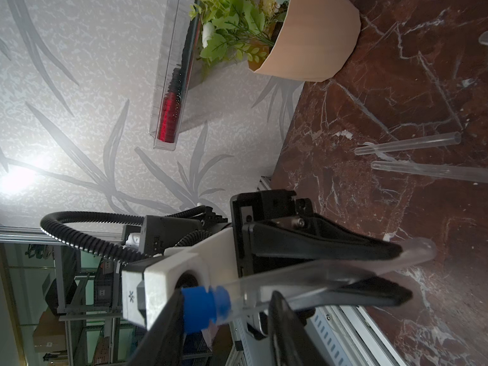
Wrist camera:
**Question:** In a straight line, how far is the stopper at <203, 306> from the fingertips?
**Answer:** 0.6 inches

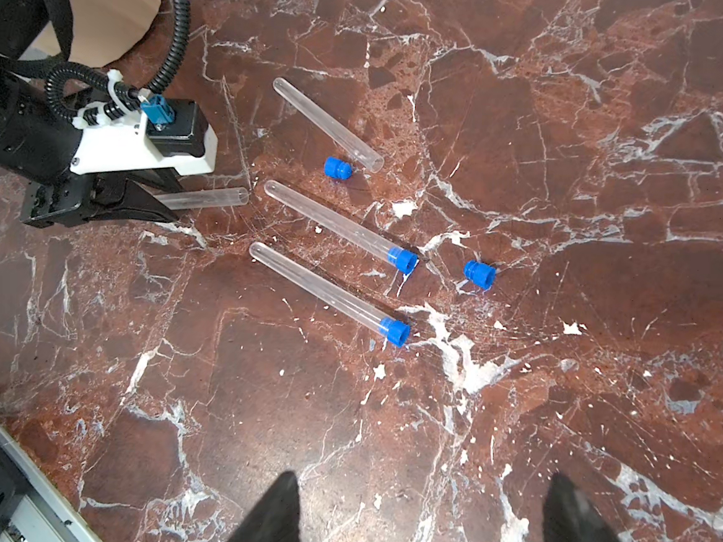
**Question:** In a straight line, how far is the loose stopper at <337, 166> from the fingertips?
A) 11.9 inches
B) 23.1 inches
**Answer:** A)

